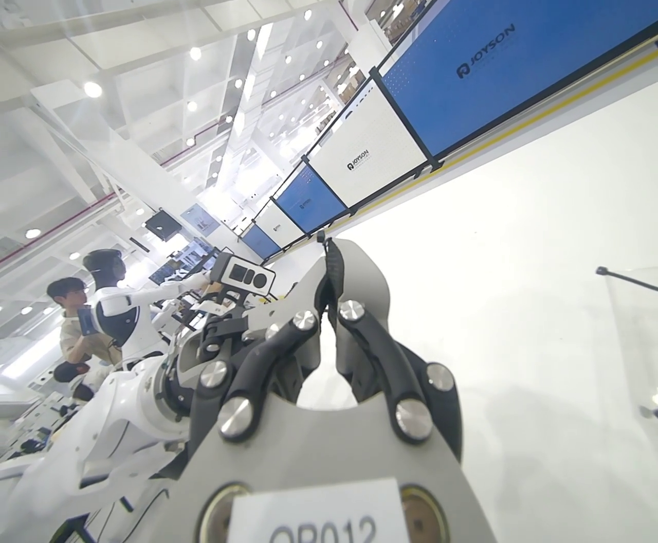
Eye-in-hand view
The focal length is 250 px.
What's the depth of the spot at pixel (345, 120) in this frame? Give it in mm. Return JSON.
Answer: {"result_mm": 2460}
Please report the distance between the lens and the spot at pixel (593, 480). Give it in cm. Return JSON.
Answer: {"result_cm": 12.2}
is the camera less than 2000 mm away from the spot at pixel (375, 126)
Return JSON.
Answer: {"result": false}
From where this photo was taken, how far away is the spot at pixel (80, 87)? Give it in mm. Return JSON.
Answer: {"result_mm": 4503}
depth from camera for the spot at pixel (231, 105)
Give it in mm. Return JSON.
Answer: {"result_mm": 6615}
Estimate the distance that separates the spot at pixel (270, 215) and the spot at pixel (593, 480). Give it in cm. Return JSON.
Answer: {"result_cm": 439.6}
